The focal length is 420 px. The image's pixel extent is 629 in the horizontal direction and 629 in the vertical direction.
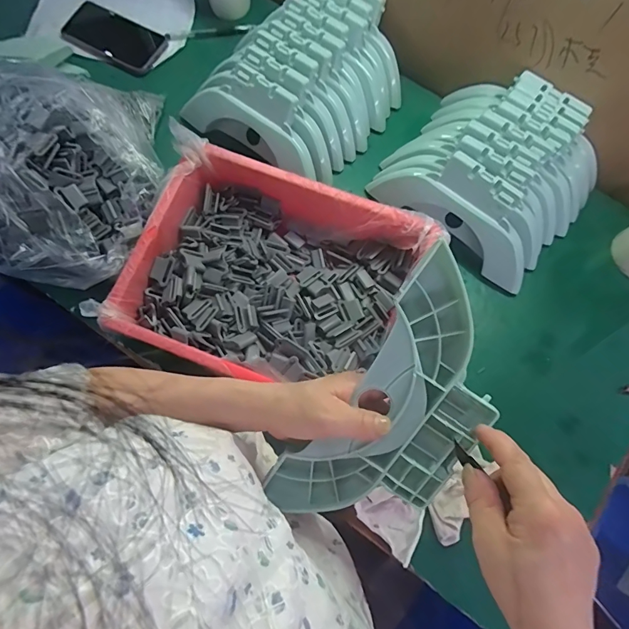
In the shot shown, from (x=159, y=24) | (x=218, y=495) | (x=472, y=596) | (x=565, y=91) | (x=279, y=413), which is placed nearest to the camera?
(x=218, y=495)

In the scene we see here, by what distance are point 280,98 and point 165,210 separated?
0.21 metres

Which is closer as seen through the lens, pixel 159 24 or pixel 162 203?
pixel 162 203

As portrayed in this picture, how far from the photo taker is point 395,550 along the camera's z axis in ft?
1.62

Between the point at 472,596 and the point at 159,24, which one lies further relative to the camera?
the point at 159,24

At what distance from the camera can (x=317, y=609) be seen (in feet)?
0.85

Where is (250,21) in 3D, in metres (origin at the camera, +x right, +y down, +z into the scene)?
(-0.103, -0.473, 0.680)

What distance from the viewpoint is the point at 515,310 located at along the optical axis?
57.9cm

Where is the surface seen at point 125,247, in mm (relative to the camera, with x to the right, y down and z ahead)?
(-241, -86, 525)

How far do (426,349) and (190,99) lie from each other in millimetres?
530

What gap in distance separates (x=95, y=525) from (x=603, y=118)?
26.14 inches

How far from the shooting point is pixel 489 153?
0.52 meters

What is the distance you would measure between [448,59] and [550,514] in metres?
0.60

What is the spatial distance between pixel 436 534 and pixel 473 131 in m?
0.49

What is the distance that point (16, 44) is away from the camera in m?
0.63

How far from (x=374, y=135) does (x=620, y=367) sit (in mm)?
465

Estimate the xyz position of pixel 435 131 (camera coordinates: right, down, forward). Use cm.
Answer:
(17.2, -26.0, 60.5)

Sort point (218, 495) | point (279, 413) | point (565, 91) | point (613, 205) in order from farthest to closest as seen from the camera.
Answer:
point (613, 205)
point (565, 91)
point (279, 413)
point (218, 495)

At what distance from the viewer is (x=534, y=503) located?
0.26 metres

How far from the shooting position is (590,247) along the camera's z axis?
2.059ft

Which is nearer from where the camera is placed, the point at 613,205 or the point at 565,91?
the point at 565,91

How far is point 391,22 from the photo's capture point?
589mm

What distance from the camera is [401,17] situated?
578mm
